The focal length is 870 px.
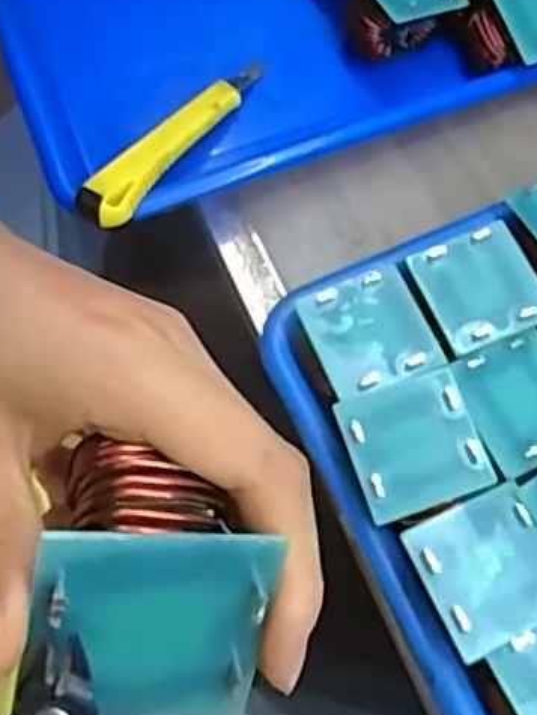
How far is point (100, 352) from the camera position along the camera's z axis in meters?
0.178

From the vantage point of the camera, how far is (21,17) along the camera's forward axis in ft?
1.444

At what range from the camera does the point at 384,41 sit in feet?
1.375

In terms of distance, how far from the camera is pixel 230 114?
42.6cm

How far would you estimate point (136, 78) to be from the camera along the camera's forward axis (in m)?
0.439

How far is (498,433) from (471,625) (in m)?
0.067

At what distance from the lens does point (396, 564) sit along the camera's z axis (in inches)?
12.72

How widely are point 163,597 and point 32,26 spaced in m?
0.362

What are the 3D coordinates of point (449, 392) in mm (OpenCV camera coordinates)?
(67, 12, 332)

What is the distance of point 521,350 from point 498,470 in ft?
0.162

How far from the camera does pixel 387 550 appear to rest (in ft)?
1.064

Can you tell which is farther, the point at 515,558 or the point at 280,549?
the point at 515,558

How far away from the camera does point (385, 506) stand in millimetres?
321

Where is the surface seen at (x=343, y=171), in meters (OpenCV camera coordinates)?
(0.038, -0.093, 0.426)

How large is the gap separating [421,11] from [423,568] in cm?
25.5

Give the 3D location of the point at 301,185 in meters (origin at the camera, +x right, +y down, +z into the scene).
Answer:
(0.016, -0.086, 0.423)

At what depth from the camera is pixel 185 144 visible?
15.87 inches

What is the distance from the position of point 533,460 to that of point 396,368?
58 mm
